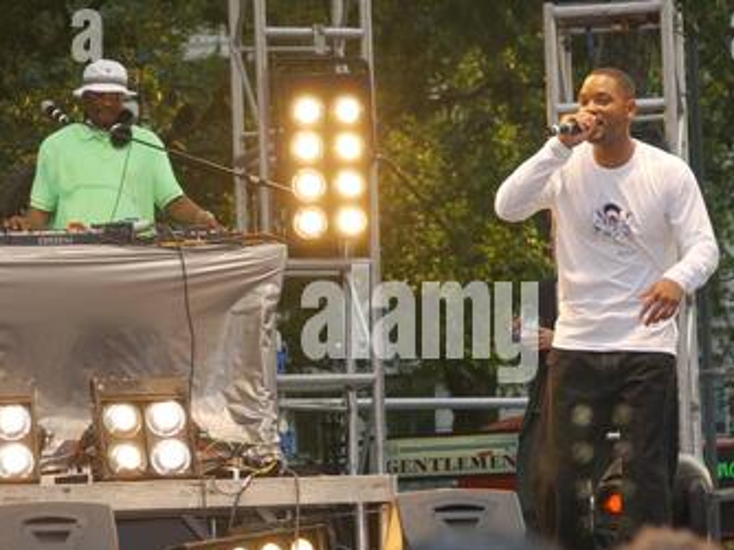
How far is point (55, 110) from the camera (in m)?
15.43
